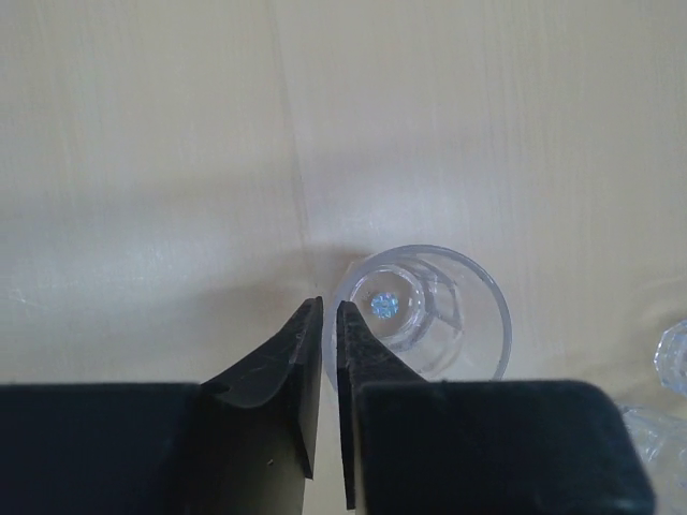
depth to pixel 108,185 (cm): 17.7
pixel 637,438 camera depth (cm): 3.2
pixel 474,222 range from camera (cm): 21.8
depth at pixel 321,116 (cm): 19.6
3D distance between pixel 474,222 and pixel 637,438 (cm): 19.4
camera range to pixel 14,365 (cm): 17.3
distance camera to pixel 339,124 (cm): 19.8
